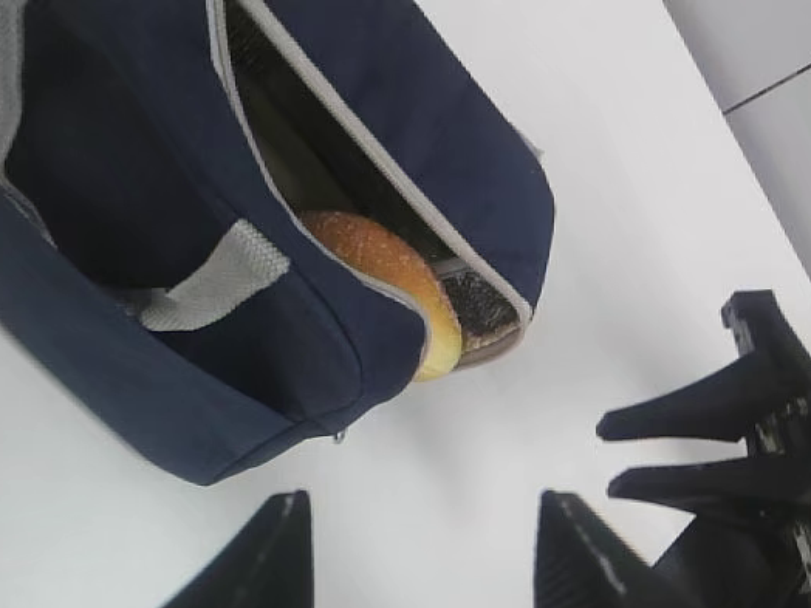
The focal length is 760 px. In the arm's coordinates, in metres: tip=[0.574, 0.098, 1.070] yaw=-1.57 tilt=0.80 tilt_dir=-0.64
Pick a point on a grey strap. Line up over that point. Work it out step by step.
Grey strap: pixel (246, 263)
Spot straight below the gripper: (83, 545)
Gap right in the image: about 0.009 m
Gap up in the image: about 0.088 m
Image right, in the arm's axes = (cos(yaw), sin(yaw)) = (cos(-1.57), sin(-1.57)) = (0.001, -1.000)
Image up, in the arm's axes = (-sin(yaw), cos(yaw)) = (1.000, 0.001)
Move = gap right * image right + gap up * image up = 0.009 * (0.001, -1.000) + 0.088 * (1.000, 0.001) = (0.088, -0.009) m
Target = tip + move = (0.574, 0.098) + (0.088, -0.009) = (0.662, 0.089) m
Distance to move = sqrt(0.088^2 + (-0.009)^2) = 0.088 m
Already lined up (within 0.02 m)? 0.088 >= 0.02, so no
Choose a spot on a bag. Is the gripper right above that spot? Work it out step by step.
Bag: pixel (153, 140)
Spot straight below the gripper: (83, 545)
Gap right in the image: about -0.021 m, ignoring height (the point only appears right of the landing spot because of the viewpoint)
Gap up in the image: about 0.125 m
Image right, in the arm's axes = (cos(yaw), sin(yaw)) = (cos(-1.57), sin(-1.57)) = (0.001, -1.000)
Image up, in the arm's axes = (-sin(yaw), cos(yaw)) = (1.000, 0.001)
Move = gap right * image right + gap up * image up = -0.021 * (0.001, -1.000) + 0.125 * (1.000, 0.001) = (0.125, 0.021) m
Target = tip + move = (0.574, 0.098) + (0.125, 0.021) = (0.699, 0.119) m
Distance to move = sqrt(0.125^2 + 0.021^2) = 0.127 m
Lined up (within 0.02 m)? 0.127 >= 0.02, so no
